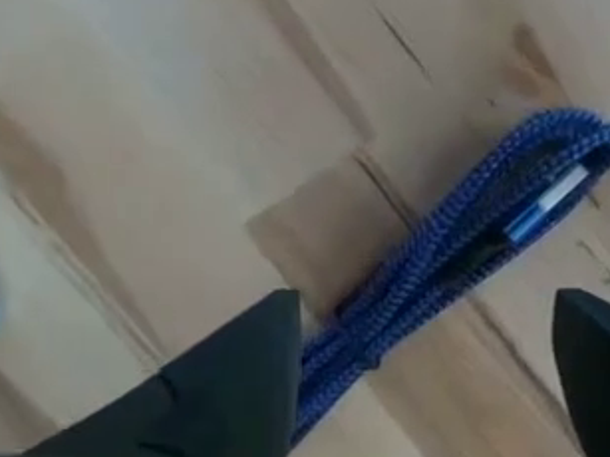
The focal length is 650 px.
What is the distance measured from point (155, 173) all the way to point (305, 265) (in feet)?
0.149

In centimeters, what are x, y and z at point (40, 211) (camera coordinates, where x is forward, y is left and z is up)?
(17.9, 6.9, 0.5)

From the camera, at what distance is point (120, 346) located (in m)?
0.192

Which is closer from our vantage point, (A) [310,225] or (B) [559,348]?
(B) [559,348]

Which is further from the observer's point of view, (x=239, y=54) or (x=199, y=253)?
(x=199, y=253)

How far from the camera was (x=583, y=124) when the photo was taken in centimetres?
14.2

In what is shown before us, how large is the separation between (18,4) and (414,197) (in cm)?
10.6

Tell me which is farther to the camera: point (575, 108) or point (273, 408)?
point (575, 108)

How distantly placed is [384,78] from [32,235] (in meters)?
0.104

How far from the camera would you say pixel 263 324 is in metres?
0.091

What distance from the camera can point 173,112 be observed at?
0.536 feet

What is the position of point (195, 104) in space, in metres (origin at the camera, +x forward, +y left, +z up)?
(0.162, 0.026, 0.031)

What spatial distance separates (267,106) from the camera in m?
0.160

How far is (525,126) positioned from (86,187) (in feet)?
0.370

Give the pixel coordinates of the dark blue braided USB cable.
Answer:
[454, 251]

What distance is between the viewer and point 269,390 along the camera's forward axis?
0.283 feet

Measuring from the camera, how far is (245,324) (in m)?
0.091

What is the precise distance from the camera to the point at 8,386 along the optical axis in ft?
0.665
